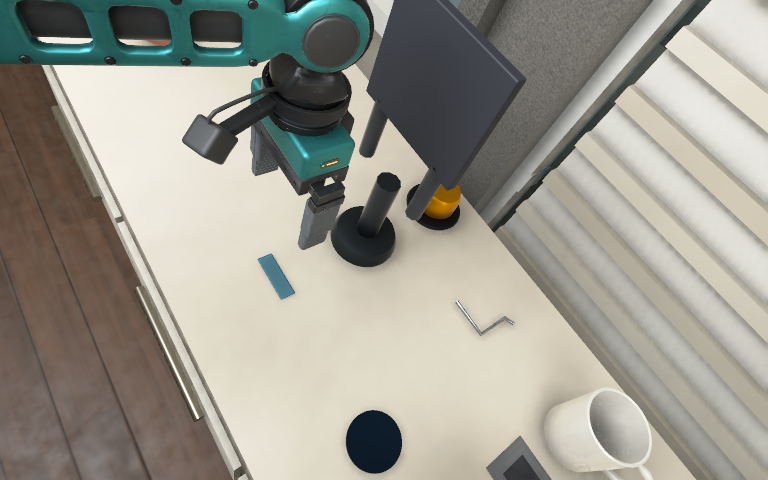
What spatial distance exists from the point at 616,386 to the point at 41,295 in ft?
4.520

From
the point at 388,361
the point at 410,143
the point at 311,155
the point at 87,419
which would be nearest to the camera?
the point at 311,155

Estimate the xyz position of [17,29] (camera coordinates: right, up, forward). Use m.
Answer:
(-0.187, 0.107, 0.219)

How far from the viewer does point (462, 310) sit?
2.133 ft

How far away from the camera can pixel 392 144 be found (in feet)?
2.640

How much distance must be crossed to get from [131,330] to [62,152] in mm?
677

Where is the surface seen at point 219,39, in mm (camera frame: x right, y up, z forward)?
(-102, 124, 265)

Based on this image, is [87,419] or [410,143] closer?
[410,143]

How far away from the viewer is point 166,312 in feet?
2.817

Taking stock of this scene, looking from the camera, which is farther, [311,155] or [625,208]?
[625,208]

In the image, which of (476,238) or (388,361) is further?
(476,238)

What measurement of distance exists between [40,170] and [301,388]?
133.0cm

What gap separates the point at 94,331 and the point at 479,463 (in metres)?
1.082

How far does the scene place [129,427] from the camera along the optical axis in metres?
1.058

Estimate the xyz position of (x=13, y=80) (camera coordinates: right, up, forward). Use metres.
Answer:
(-1.284, 0.553, 1.486)

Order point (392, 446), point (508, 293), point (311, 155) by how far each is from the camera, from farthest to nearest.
1. point (508, 293)
2. point (392, 446)
3. point (311, 155)

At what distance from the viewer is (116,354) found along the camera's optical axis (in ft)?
3.719

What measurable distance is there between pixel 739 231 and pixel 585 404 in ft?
1.412

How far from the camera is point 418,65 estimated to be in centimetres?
43.0

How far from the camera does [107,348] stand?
1135 mm

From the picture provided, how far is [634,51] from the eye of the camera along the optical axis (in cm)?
72.7

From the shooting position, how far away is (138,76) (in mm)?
716

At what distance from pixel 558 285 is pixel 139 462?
1091 millimetres
